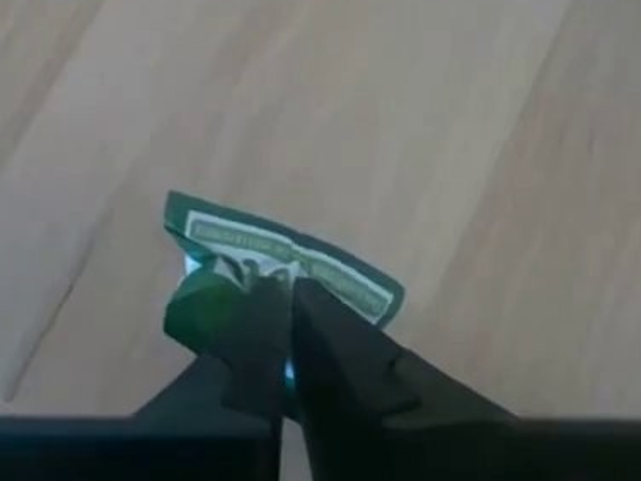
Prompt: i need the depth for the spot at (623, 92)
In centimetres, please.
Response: About 13.7cm from the camera.

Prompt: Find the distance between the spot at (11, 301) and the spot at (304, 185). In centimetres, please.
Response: Looks like 6.9cm.

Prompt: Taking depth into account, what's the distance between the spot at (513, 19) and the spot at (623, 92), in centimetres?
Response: Roughly 3.0cm in a straight line.

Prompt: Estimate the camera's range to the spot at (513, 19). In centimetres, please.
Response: Somewhere near 13.6cm.

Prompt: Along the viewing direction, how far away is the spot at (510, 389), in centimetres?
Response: Roughly 12.4cm.

